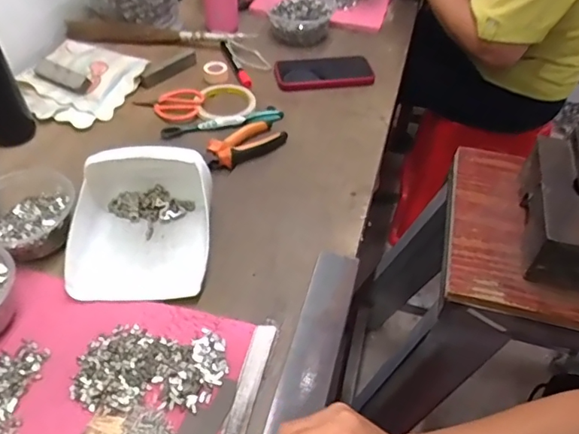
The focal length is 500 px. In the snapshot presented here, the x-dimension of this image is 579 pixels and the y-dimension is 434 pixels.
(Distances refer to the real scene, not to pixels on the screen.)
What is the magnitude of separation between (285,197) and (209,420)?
307 mm

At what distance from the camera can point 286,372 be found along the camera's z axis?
1.604 ft

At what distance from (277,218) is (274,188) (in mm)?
54

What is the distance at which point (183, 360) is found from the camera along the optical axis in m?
0.486

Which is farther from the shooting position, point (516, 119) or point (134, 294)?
point (516, 119)

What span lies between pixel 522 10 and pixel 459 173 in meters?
0.381

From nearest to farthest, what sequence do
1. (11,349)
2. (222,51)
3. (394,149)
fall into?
(11,349) → (222,51) → (394,149)

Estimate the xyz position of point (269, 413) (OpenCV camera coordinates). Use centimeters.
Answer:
(-1.9, 18.7, 46.7)

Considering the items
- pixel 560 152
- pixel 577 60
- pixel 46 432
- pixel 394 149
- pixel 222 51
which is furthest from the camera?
pixel 394 149

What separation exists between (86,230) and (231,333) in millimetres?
230

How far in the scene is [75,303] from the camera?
53.4cm

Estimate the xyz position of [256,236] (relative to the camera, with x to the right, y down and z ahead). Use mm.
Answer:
(-40, 25, 620)

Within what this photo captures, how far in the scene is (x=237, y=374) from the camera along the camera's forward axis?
0.484 m

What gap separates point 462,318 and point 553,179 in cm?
21.6

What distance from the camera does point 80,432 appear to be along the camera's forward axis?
1.463 ft

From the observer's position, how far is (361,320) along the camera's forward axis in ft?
3.858

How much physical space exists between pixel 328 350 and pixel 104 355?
0.222 meters

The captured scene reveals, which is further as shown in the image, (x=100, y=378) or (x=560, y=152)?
(x=560, y=152)

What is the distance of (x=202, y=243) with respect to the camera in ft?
1.925

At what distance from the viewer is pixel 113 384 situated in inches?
18.55

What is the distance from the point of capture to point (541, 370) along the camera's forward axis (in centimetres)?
119.7

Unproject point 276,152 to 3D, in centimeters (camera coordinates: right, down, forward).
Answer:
(-1.9, -9.4, 72.9)

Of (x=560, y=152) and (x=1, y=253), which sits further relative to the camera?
(x=560, y=152)
